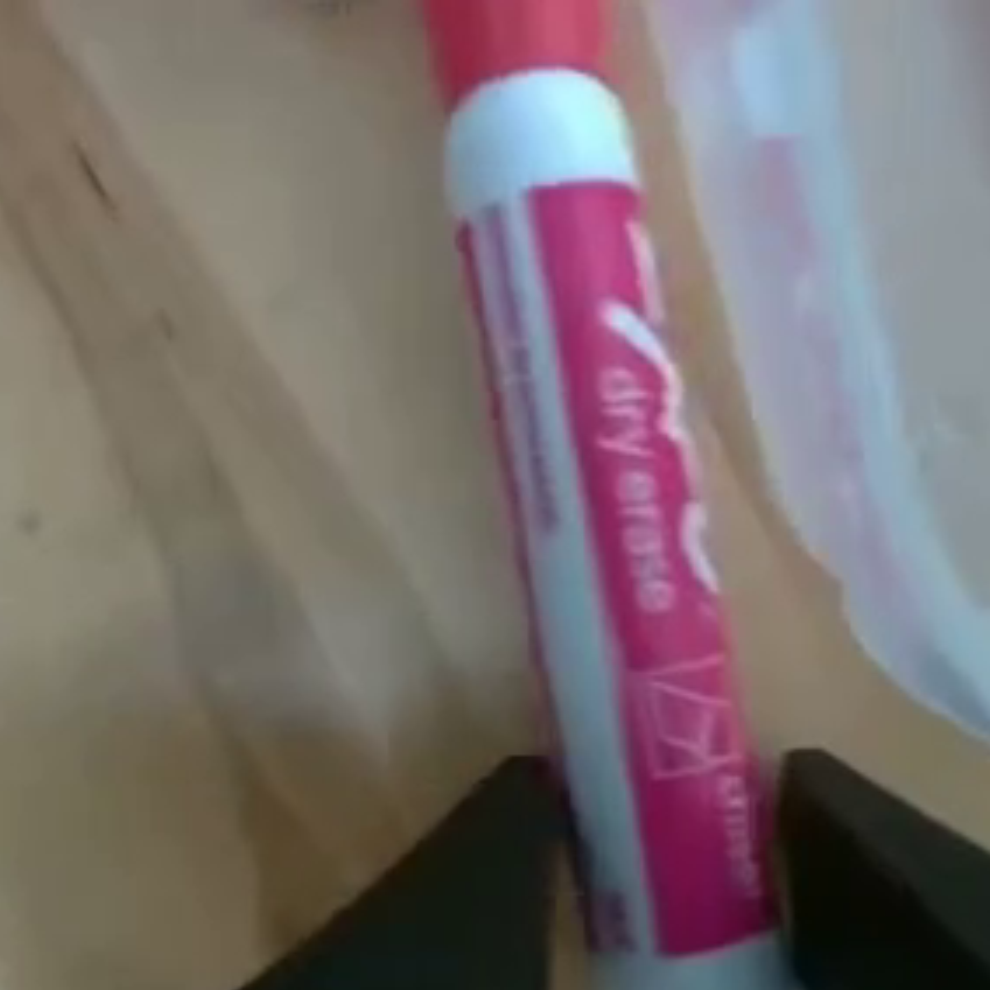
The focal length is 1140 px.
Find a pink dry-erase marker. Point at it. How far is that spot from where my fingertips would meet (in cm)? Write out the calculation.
Where the fingertips would meet: at (685, 815), depth ≈ 10.9 cm
Pink dry-erase marker: at (540, 162), depth ≈ 8.9 cm
Forward = object depth − fingertip depth = 8.9 − 10.9 = -2.0 cm
Right of the fingertips ≈ -1.3 cm
Down from the fingertips ≈ -5.4 cm
Straight-line distance = √(forward² + right² + down²) = √((-2.0)² + (-1.3)² + (-5.4)²) = 5.9 cm
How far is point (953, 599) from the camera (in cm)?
9.9
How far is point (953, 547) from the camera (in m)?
0.100
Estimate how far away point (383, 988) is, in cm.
6.4
